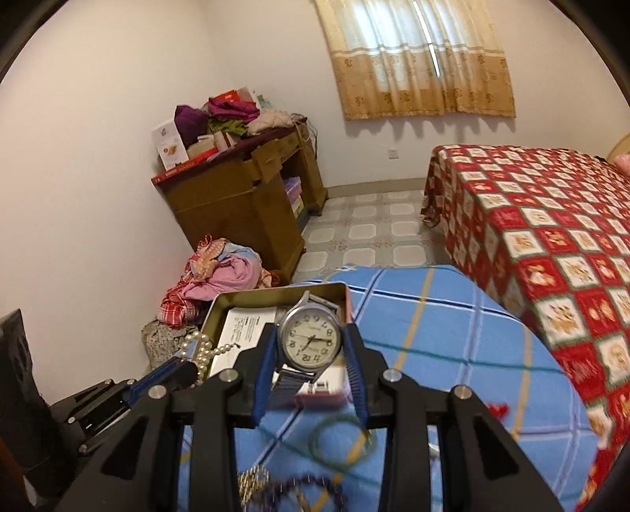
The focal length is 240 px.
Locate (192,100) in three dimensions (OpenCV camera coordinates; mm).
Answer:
(-819, -1199, 1260)

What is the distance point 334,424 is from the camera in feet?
0.709

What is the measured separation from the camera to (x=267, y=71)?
4.938 ft

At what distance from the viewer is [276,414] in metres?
0.240

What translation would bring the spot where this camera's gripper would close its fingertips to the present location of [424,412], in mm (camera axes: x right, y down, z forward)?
(33, 6, -73)

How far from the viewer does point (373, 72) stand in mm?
1323

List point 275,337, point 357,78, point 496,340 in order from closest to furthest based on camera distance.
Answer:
1. point 275,337
2. point 496,340
3. point 357,78

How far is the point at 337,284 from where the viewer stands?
311mm

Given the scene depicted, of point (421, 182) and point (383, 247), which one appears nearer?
point (383, 247)

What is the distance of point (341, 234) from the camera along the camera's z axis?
1.657 m

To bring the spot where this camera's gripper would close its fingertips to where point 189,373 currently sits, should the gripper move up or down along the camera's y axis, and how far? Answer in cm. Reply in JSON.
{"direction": "down", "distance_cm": 4.0}

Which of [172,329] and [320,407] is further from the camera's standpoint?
[172,329]

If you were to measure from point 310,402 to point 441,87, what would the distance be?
81.27 inches

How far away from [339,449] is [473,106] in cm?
214.0

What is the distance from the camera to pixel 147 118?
95.5 centimetres

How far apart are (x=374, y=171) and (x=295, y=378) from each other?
213.1 centimetres

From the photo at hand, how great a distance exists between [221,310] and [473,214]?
67.7 centimetres

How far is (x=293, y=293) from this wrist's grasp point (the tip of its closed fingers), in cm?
20.9

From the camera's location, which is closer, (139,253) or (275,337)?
(275,337)

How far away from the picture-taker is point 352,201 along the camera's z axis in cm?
203.2

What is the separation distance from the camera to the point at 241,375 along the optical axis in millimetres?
78

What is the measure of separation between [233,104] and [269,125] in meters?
0.270

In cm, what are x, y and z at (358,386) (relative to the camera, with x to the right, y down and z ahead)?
(1.8, 4.2, 7.7)

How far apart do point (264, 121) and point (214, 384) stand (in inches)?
59.20

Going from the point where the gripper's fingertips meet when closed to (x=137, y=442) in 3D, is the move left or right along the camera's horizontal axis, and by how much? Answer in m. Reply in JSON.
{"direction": "left", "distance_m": 0.051}

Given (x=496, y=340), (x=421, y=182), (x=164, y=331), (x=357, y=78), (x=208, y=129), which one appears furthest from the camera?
(x=421, y=182)

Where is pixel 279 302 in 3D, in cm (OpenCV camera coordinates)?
(-4.1, 4.9, 35.5)
